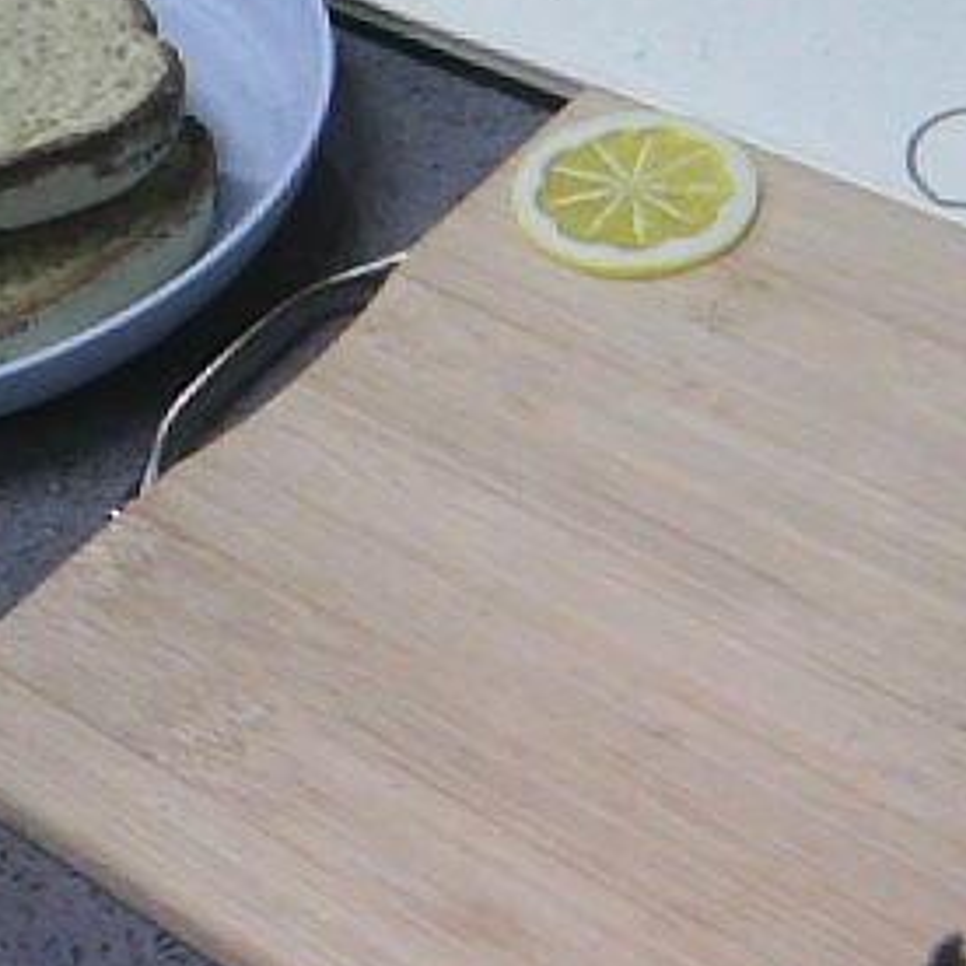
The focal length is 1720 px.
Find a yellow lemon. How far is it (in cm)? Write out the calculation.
Pixel: (635, 194)
Endpoints: (516, 194), (757, 194)
Apparent size = 757 − 516 = 241 px
Actual size ≈ 5.7 cm
Depth = focal length × actual size / apparent size = 1720 × 5.7 / 241 = 40.7 cm
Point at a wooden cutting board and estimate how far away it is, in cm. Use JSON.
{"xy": [628, 659], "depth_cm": 33.2}
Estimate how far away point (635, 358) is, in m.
0.383
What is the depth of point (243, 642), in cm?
33.8
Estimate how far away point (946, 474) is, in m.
0.359
